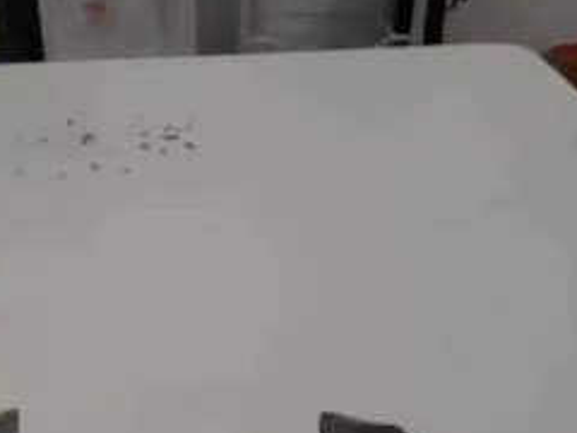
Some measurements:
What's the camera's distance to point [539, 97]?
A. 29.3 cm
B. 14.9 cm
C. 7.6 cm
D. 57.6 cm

D

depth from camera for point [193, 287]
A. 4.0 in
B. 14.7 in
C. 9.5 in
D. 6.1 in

B

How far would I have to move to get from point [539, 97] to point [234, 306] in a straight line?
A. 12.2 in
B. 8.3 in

A

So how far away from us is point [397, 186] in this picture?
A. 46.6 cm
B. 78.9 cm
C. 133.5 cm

A

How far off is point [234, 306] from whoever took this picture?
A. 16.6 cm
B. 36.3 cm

B

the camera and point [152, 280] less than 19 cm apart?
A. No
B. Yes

A

